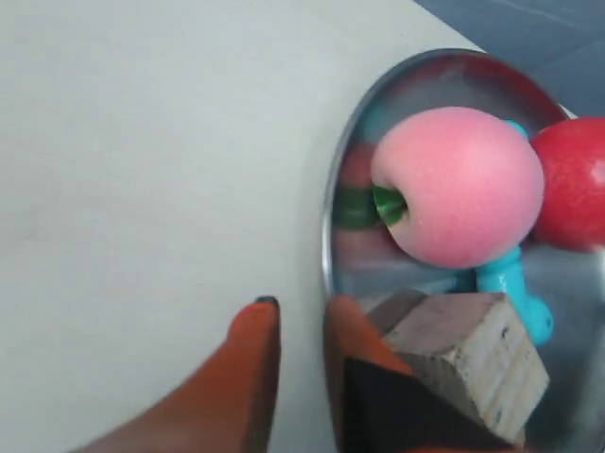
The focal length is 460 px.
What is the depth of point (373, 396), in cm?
7.3
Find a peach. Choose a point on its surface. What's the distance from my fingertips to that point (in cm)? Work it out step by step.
Where the fingertips would meet: pixel (307, 329), depth ≈ 12.0 cm
Peach: pixel (458, 176), depth ≈ 20.7 cm
Ahead = object depth − fingertip depth = 20.7 − 12.0 = 8.7 cm
Right of the fingertips ≈ 6.8 cm
Down from the fingertips ≈ -4.5 cm
Straight-line distance = √(ahead² + right² + down²) = √(8.7² + 6.8² + (-4.5)²) = 11.9 cm
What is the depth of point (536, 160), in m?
0.22
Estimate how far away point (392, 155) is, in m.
0.23
